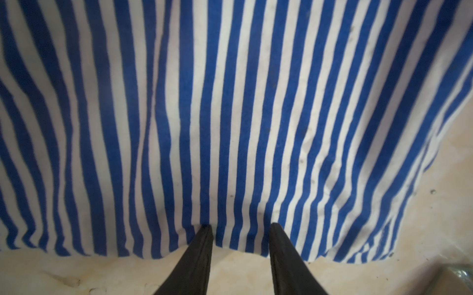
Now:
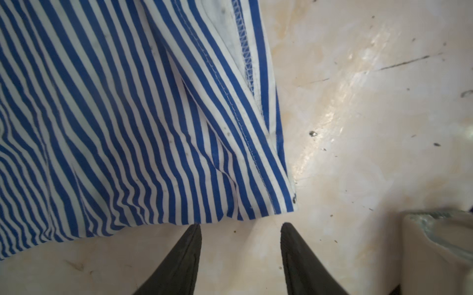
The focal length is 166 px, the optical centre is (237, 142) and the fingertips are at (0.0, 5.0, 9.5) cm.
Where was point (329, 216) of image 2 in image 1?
[396, 260]
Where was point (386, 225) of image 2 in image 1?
[428, 271]
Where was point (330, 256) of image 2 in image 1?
[375, 289]
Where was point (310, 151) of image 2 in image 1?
[420, 206]
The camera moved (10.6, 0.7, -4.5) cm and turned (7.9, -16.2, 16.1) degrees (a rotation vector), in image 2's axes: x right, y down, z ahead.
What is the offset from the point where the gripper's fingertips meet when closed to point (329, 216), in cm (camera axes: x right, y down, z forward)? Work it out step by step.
Match in image 1: (396, 260)
Lens distortion: small
Corrected for the turn = (396, 260) rotated by (-7.9, 16.2, -16.1) degrees = (623, 282)
Shift in x = 623 - 329 = 294 px
Pixels from centre = 623 - 237 = 386 px
Depth = (focal length · move right - pixels from centre · move ahead) / shift = (166 · 10.6 - 386 · (-4.5)) / 294 = (1759.6 - (-1737)) / 294 = 3496.6 / 294 = 11.9 cm
Right of the camera ≈ 6.6 cm
Down from the camera ≈ 5.0 cm
Offset = (right, down, depth) - fingertips = (6.6, 5.0, 11.9) - (0.0, 5.0, 9.5) = (6.6, 0.0, 2.4) cm
If I closed now, would that point be between the fingertips? no
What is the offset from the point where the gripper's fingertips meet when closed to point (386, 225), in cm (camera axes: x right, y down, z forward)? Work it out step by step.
Match in image 1: (428, 271)
Lens distortion: small
Corrected for the turn = (428, 271) rotated by (-7.9, 16.2, -16.1) degrees = (729, 300)
Shift in x = 729 - 386 = 343 px
Pixels from centre = 729 - 237 = 492 px
Depth = (focal length · move right - pixels from centre · move ahead) / shift = (166 · 10.6 - 492 · (-4.5)) / 343 = (1759.6 - (-2214)) / 343 = 3973.6 / 343 = 11.6 cm
Right of the camera ≈ 10.4 cm
Down from the camera ≈ 5.5 cm
Offset = (right, down, depth) - fingertips = (10.4, 5.5, 11.6) - (0.0, 5.0, 9.5) = (10.4, 0.5, 2.1) cm
If I closed now, would that point be between the fingertips? no
